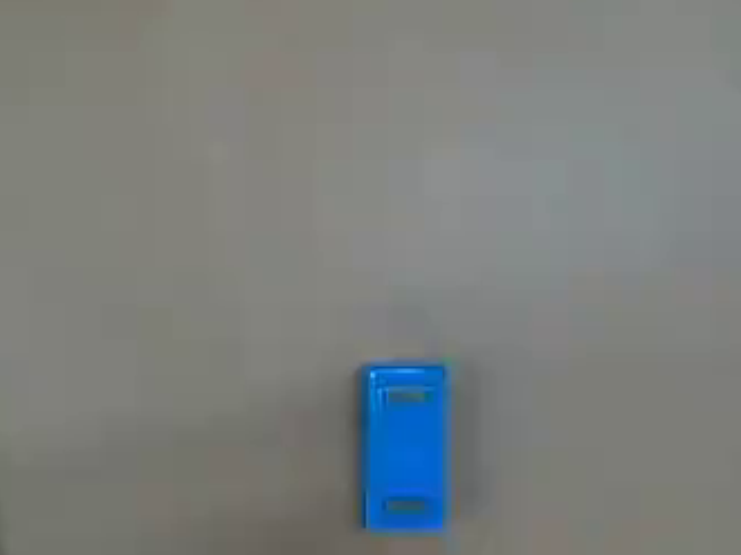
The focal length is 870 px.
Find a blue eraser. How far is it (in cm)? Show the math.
Pixel: (405, 396)
Opposite edges: (405, 362), (405, 531)
Size in pixels = 531 − 362 = 169 px
Physical size ≈ 11.0 cm
Distance = focal length × physical size / size in pixels = 870 × 11.0 / 169 = 56.6 cm
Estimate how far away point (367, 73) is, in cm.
56.7
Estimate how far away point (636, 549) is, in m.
0.597
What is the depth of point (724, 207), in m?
0.573
